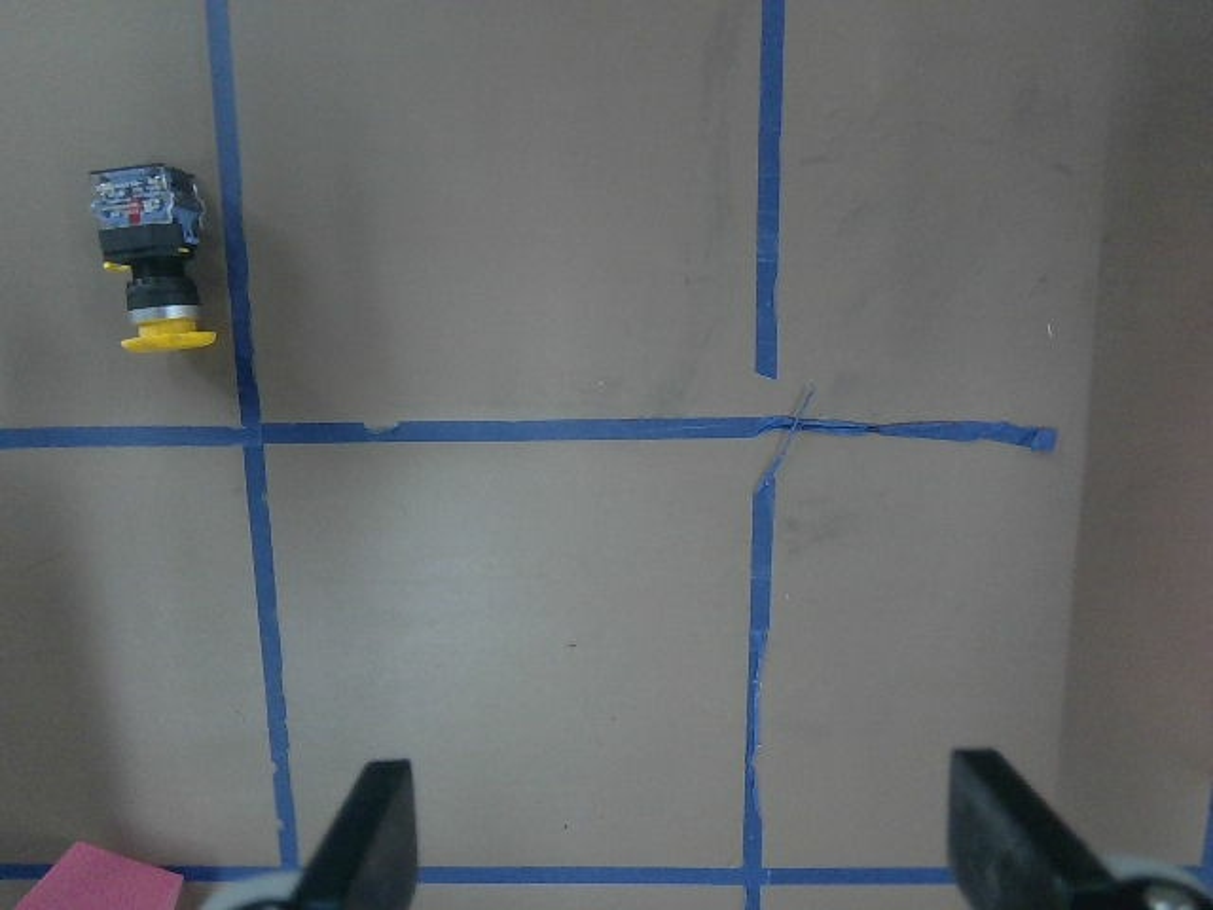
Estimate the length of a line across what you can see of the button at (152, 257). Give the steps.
Real span: about 7.7 cm
Opposite edges: (143, 166), (162, 351)
Span in the image = sqrt((162 - 143)^2 + (351 - 166)^2) = 186 px
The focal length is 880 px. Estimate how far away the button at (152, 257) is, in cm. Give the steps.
Distance from the camera = focal length * real span / span in the image = 880 * 7.7 / 186 = 36.4 cm
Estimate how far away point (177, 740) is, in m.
0.451
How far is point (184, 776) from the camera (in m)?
0.455
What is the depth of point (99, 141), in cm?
39.2
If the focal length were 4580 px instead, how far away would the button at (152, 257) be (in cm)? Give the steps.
Distance from the camera = focal length * real span / span in the image = 4580 * 7.7 / 186 = 189.6 cm
